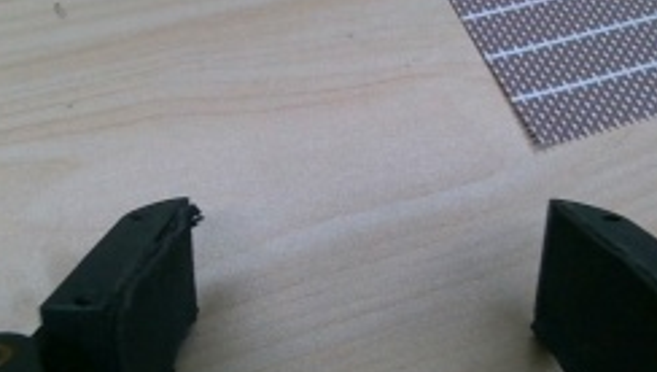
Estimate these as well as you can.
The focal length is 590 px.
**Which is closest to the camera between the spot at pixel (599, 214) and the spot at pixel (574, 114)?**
The spot at pixel (599, 214), by the look of it.

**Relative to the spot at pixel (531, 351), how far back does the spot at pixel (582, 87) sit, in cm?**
About 2.8 cm.

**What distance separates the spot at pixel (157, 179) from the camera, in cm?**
It's 12.0 cm away.

